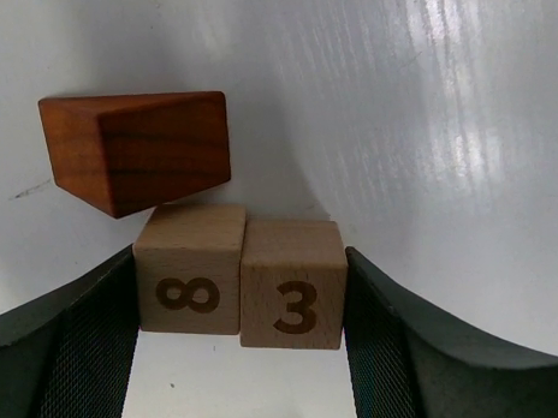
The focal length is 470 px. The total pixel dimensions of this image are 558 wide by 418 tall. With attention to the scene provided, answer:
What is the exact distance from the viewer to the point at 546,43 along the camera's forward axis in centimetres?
13.9

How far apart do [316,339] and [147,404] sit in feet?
0.316

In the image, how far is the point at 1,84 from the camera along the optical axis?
14.1 cm

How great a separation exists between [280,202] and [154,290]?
0.051 metres

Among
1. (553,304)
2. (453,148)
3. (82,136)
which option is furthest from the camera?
(553,304)

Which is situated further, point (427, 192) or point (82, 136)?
point (427, 192)

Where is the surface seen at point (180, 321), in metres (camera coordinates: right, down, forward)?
(-0.028, 0.033, 0.136)

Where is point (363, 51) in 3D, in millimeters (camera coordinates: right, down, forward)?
(25, -47, 139)

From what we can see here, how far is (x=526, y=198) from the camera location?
0.521ft

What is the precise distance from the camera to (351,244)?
165mm

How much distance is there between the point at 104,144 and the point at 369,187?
8.4 centimetres

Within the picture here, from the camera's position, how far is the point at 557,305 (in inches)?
6.94

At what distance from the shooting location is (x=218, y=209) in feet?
0.505

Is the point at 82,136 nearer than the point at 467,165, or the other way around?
the point at 82,136

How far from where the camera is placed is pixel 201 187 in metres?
0.146

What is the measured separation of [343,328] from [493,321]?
0.242 ft

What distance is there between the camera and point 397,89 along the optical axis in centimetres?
14.4

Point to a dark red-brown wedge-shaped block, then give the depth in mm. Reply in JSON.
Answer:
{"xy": [137, 149], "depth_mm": 127}
